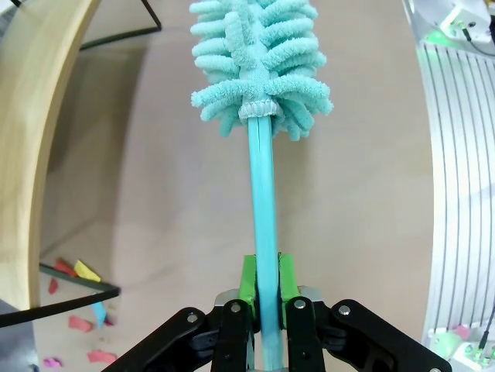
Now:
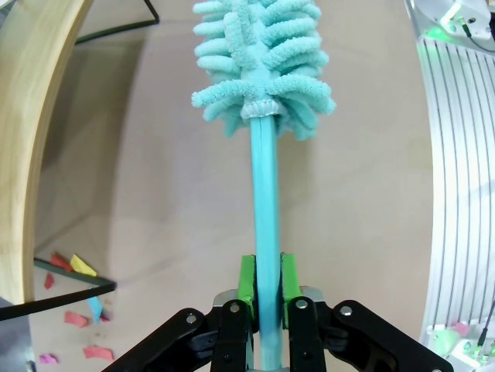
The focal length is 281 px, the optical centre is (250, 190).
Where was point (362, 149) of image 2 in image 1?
[362, 155]
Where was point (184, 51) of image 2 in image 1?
[186, 57]
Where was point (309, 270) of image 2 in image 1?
[311, 275]
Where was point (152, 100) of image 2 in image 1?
[155, 107]
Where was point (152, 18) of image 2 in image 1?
[154, 25]
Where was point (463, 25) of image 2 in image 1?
[463, 30]
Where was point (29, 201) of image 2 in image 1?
[35, 208]
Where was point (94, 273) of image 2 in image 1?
[98, 279]
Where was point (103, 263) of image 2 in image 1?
[107, 268]
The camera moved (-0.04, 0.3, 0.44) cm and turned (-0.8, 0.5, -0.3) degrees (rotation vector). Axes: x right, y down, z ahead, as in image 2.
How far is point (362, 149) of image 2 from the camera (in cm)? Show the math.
Match in image 1: (362, 155)
Lens distortion: too large to triangulate
Depth by eye: about 31.4 cm
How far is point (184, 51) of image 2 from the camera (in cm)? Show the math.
Match in image 1: (186, 57)
Lens distortion: too large to triangulate
Depth by eye: about 36.2 cm
